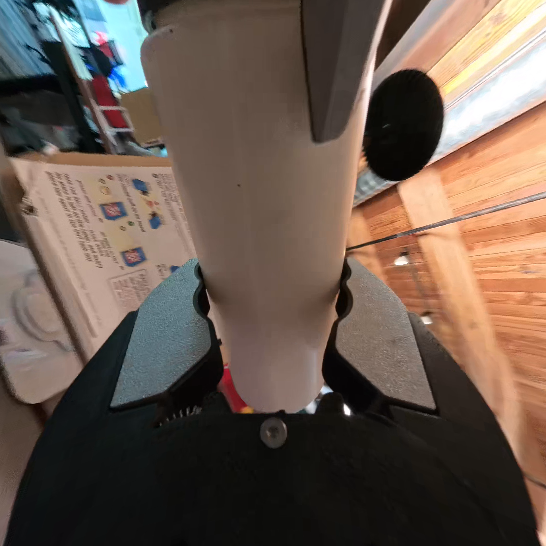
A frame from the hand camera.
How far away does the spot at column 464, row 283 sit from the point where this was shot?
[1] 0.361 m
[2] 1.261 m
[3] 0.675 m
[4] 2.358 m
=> [4] 2.358 m
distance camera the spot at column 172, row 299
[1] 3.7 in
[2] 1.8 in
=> [1] 3.7 in
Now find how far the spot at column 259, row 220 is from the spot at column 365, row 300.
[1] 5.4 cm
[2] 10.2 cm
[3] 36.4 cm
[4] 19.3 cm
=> [1] 5.4 cm
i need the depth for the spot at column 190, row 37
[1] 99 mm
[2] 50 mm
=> [2] 50 mm
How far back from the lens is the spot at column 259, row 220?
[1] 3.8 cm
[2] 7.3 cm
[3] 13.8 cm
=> [2] 7.3 cm
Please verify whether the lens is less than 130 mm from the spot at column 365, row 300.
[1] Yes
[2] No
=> [1] Yes
